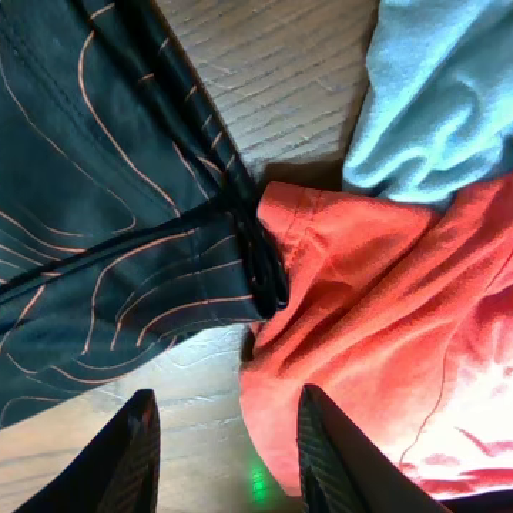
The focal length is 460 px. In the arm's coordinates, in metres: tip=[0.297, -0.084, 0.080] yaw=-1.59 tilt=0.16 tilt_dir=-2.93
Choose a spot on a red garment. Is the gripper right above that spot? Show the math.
Red garment: pixel (452, 318)
Going straight down, the gripper lands at: (218, 222)
Error right in the image ~ 0.085 m
Error up in the image ~ -0.029 m
Image right, in the arm's axes = (cos(yaw), sin(yaw)) = (cos(-1.59), sin(-1.59)) = (-0.019, -1.000)
Image up, in the arm's axes = (-sin(yaw), cos(yaw)) = (1.000, -0.019)
Move = error right * image right + error up * image up = 0.085 * (-0.019, -1.000) + (-0.029) * (1.000, -0.019) = (-0.031, -0.084) m
Goal = tip + move = (0.297, -0.084) + (-0.031, -0.084) = (0.266, -0.168) m
Length of the move = sqrt((-0.031)**2 + (-0.084)**2) = 0.090 m
Lined up (within 0.02 m)? 0.090 >= 0.02, so no
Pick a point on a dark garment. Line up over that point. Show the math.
Dark garment: pixel (19, 235)
Going straight down, the gripper lands at: (218, 222)
Error right in the image ~ -0.076 m
Error up in the image ~ -0.009 m
Image right, in the arm's axes = (cos(yaw), sin(yaw)) = (cos(-1.59), sin(-1.59)) = (-0.019, -1.000)
Image up, in the arm's axes = (-sin(yaw), cos(yaw)) = (1.000, -0.019)
Move = error right * image right + error up * image up = -0.076 * (-0.019, -1.000) + (-0.009) * (1.000, -0.019) = (-0.008, 0.076) m
Goal = tip + move = (0.297, -0.084) + (-0.008, 0.076) = (0.289, -0.008) m
Length of the move = sqrt((-0.008)**2 + 0.076**2) = 0.076 m
Already lined up (within 0.02 m)? 0.076 >= 0.02, so no
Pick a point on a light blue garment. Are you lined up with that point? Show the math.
Light blue garment: pixel (480, 64)
Going straight down, the gripper lands at: (218, 222)
Error right in the image ~ 0.075 m
Error up in the image ~ 0.055 m
Image right, in the arm's axes = (cos(yaw), sin(yaw)) = (cos(-1.59), sin(-1.59)) = (-0.019, -1.000)
Image up, in the arm's axes = (-sin(yaw), cos(yaw)) = (1.000, -0.019)
Move = error right * image right + error up * image up = 0.075 * (-0.019, -1.000) + 0.055 * (1.000, -0.019) = (0.054, -0.076) m
Goal = tip + move = (0.297, -0.084) + (0.054, -0.076) = (0.351, -0.160) m
Length of the move = sqrt(0.054**2 + (-0.076)**2) = 0.093 m
Lined up (within 0.02 m)? 0.093 >= 0.02, so no
